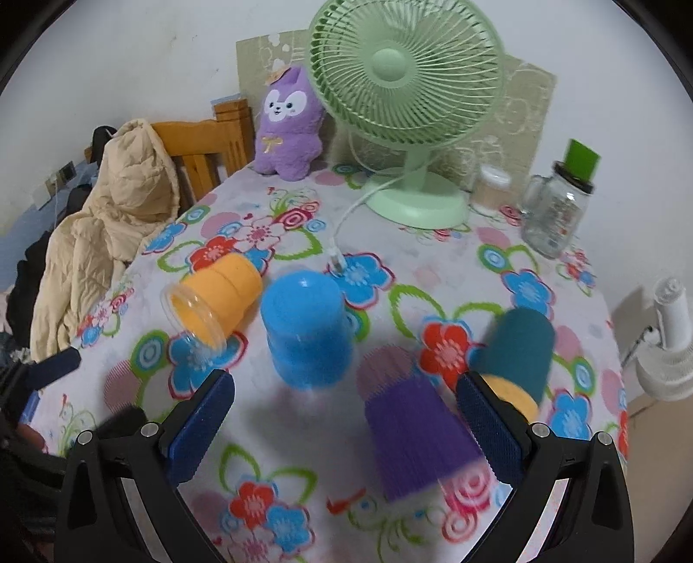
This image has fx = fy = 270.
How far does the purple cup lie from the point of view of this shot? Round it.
13 cm
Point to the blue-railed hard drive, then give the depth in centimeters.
blue-railed hard drive not visible
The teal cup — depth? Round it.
16 cm
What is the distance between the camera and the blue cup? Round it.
14 cm
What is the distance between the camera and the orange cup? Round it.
18 cm
